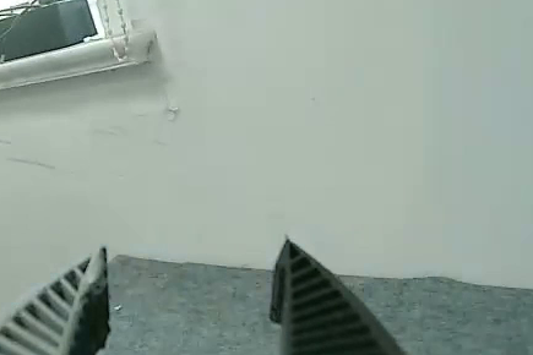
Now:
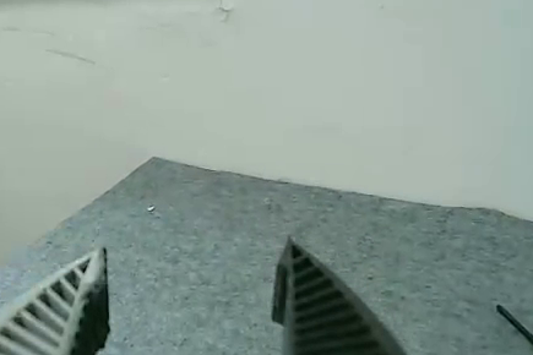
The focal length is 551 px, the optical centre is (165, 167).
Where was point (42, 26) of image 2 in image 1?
[0, 136]
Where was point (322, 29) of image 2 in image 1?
[263, 122]
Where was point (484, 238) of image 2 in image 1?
[439, 306]
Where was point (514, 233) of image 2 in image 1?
[466, 298]
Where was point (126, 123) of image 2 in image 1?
[89, 222]
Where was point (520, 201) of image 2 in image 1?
[467, 267]
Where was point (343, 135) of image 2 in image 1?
[296, 217]
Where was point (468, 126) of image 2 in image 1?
[407, 200]
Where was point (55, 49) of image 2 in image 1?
[14, 157]
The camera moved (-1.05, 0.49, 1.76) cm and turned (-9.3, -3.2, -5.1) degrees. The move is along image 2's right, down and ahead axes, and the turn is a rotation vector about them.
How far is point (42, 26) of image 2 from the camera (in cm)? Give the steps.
In image 1: (0, 136)
Lens distortion: small
Corrected for the turn = (0, 136) rotated by (9.3, 3.2, 5.1) degrees = (37, 32)
Parallax in y = 32 - 26 = 6 px, too small to triangulate
Depth by eye: about 74.6 cm
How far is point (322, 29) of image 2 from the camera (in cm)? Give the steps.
In image 1: (263, 122)
Lens distortion: small
Corrected for the turn = (263, 122) rotated by (9.3, 3.2, 5.1) degrees = (306, 40)
Parallax in x = 306 - 322 = -16 px
Pixels from centre = 306 - 165 = 141 px
Depth = (focal length * move right - pixels from centre * move ahead) / parallax = (551 * (-1.05) - 141 * 1.76) / (-16) = (-578.55 - 248.16) / (-16) = -826.71 / (-16) = 51.7 cm
